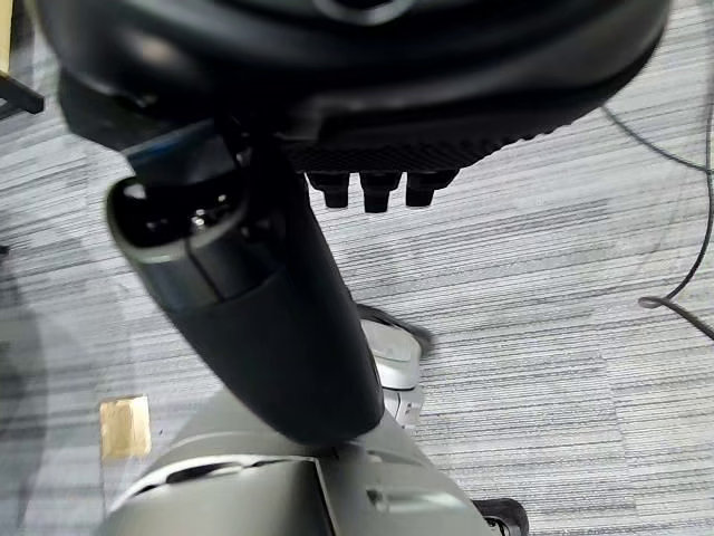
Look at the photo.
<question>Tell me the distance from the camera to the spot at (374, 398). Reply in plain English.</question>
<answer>The estimated depth of the spot at (374, 398) from the camera is 0.090 metres.</answer>
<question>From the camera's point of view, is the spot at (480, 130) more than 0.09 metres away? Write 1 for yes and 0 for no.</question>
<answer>0</answer>
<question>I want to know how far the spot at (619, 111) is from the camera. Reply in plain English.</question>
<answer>The camera's distance to the spot at (619, 111) comes out to 0.580 metres.</answer>
